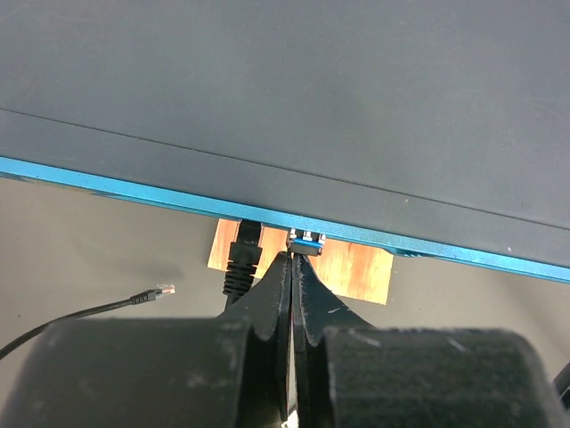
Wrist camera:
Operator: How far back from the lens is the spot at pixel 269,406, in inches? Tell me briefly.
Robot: The camera sees the spot at pixel 269,406 at a depth of 2.5 in.
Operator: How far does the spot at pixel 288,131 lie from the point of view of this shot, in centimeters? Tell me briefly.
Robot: In this image, the depth of the spot at pixel 288,131 is roughly 12.7 cm.
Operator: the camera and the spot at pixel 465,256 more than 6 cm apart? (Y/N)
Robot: Y.
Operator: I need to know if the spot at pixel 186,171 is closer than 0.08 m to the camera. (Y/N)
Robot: N.
